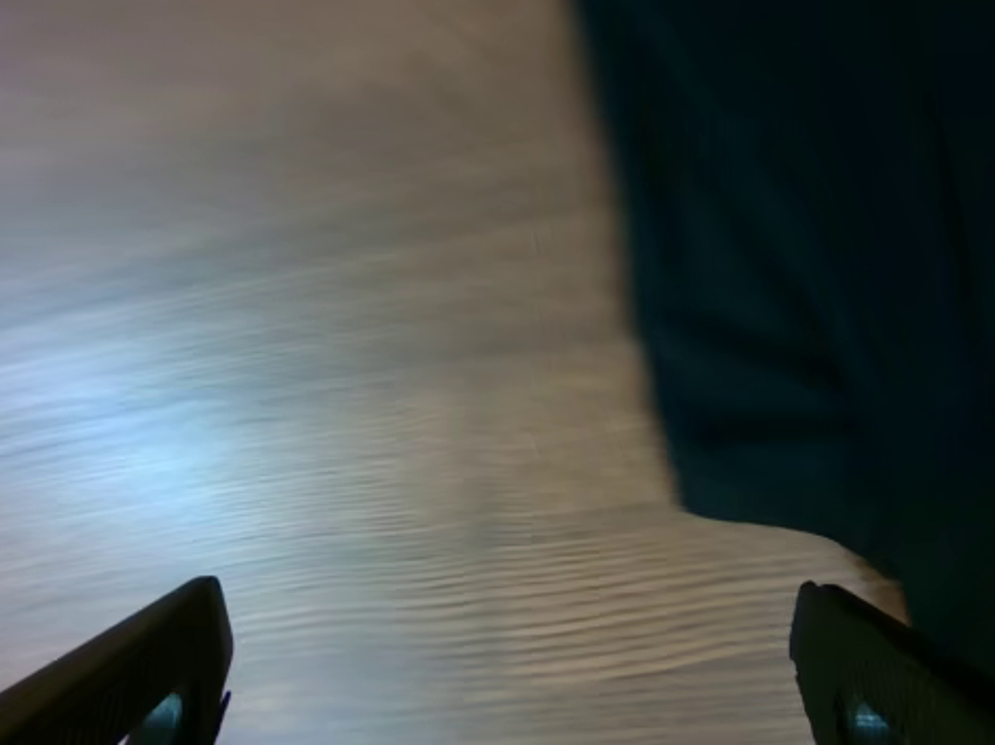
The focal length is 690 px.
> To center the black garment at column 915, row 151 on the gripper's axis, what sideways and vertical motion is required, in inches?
4 right / 2 up
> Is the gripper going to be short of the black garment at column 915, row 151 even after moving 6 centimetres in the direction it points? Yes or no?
yes
